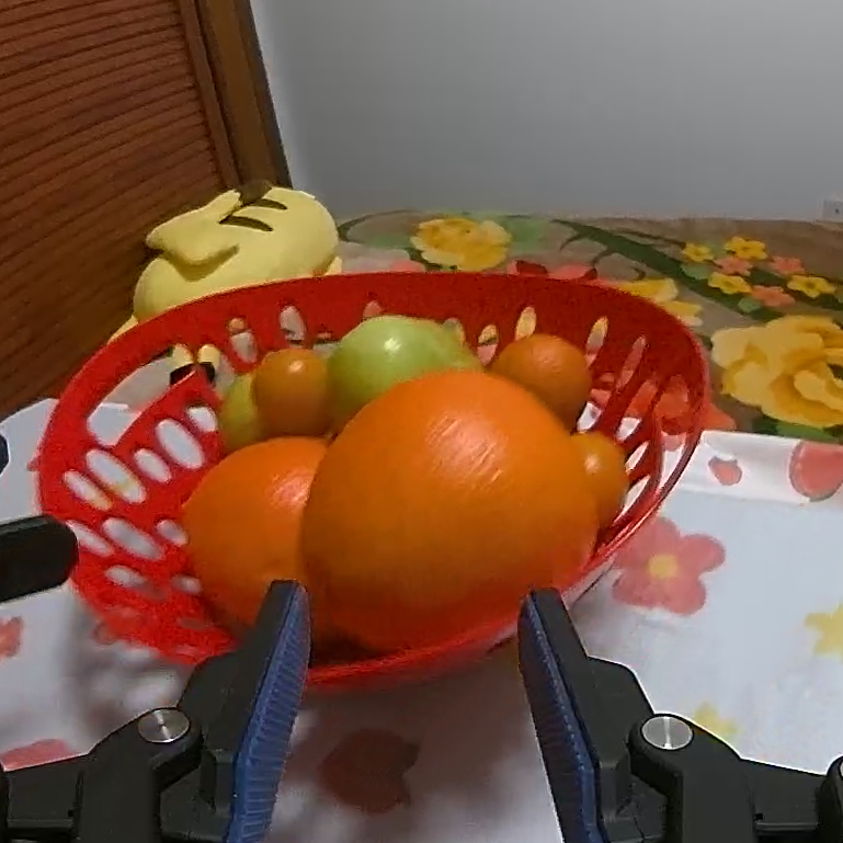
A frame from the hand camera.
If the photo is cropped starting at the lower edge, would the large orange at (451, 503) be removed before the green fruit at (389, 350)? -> yes
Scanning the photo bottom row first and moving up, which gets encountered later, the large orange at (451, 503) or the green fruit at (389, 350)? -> the green fruit
